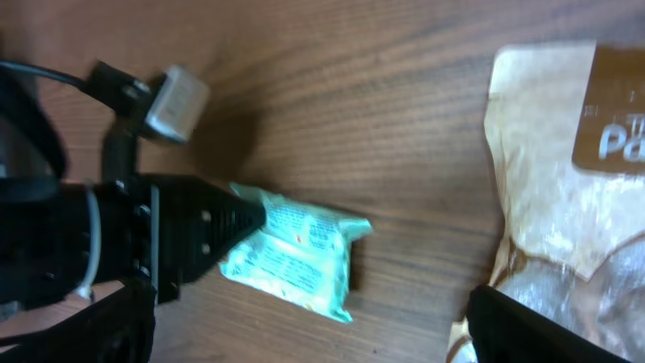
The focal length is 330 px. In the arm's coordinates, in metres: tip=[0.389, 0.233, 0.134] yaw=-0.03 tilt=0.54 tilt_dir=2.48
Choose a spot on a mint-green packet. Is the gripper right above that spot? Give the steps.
Mint-green packet: pixel (289, 261)
Spot straight below the gripper: (412, 209)
Error right in the picture ≈ -0.087 m
Error up in the picture ≈ -0.046 m
Picture right, in the arm's axes = (cos(yaw), sin(yaw)) = (cos(-0.03), sin(-0.03)) = (1.000, -0.030)
Picture up, in the arm's axes = (-sin(yaw), cos(yaw)) = (0.030, 1.000)
Move = error right · picture right + error up · picture up = -0.087 · (1.000, -0.030) + (-0.046) · (0.030, 1.000) = (-0.088, -0.043) m
Goal = tip + move = (0.389, 0.233) + (-0.088, -0.043) = (0.301, 0.190) m
Length of the move = √((-0.088)² + (-0.043)²) = 0.098 m
Lined up (within 0.02 m)? 0.098 ≥ 0.02, so no
